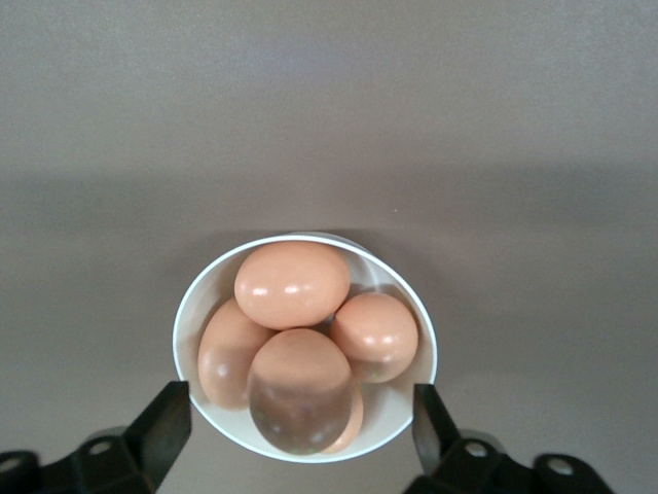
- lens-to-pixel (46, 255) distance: 22.1 cm.
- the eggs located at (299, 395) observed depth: 15.0 cm.
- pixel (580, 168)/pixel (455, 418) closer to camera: Pixel (580, 168).
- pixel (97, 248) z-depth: 21.8 cm.
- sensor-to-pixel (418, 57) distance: 17.9 cm.
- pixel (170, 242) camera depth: 21.5 cm.
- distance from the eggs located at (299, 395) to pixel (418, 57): 15.4 cm.
